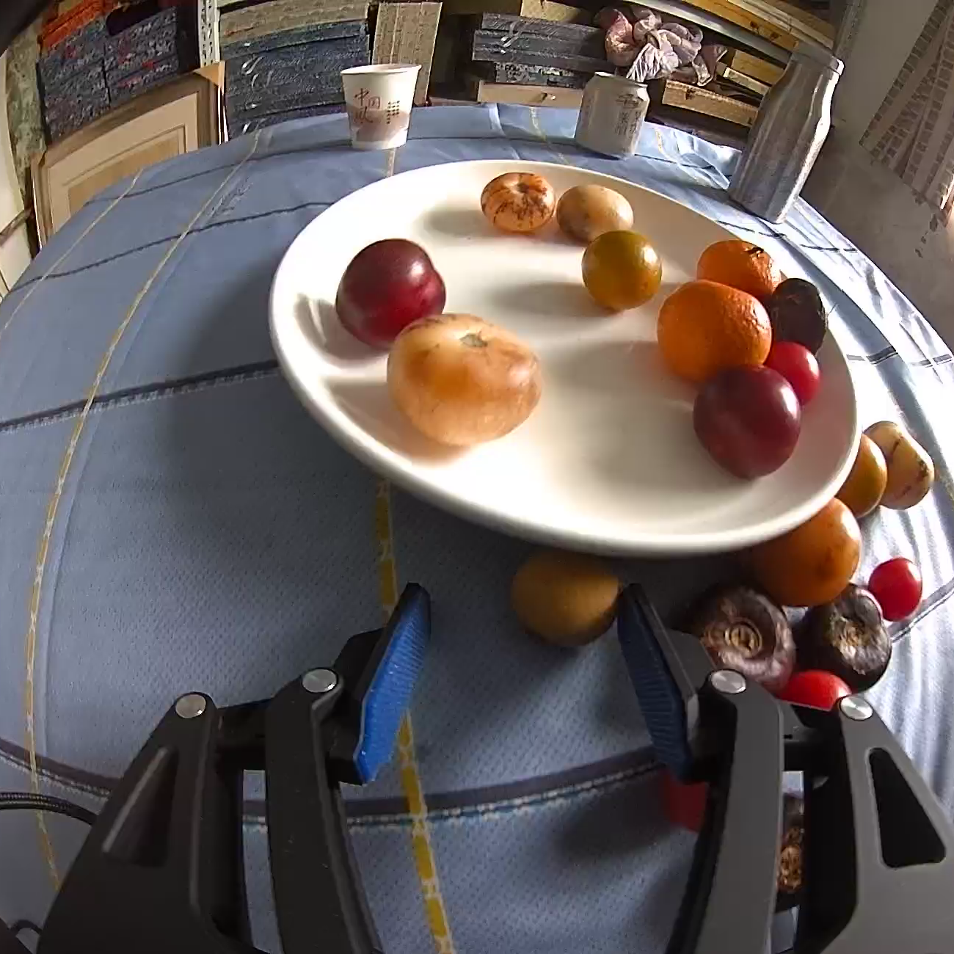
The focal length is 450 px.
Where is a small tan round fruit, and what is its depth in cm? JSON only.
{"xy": [461, 379], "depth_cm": 11.6}
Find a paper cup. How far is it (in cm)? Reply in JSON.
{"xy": [376, 111], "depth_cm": 27.6}
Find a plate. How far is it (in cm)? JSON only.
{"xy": [608, 468], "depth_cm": 14.7}
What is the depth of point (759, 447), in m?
0.133
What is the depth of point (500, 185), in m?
0.201
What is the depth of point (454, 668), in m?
0.118
